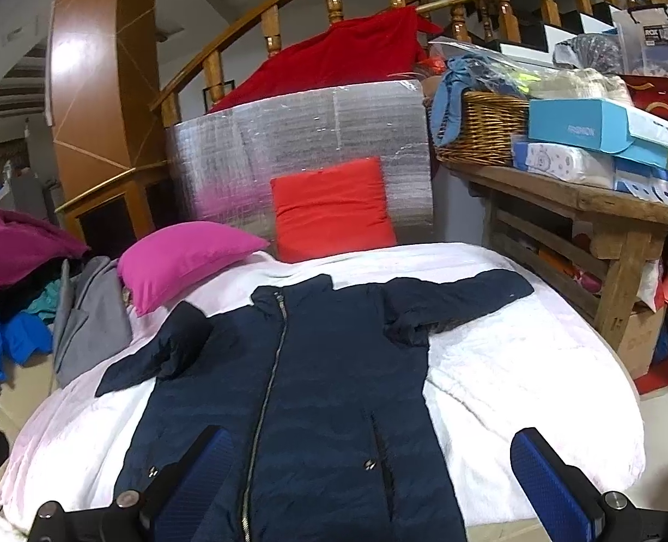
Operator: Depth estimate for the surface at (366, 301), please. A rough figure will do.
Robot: It's 65 centimetres away.
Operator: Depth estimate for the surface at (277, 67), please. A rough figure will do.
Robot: It's 109 centimetres away.
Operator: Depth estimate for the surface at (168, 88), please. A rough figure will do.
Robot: It's 113 centimetres away.
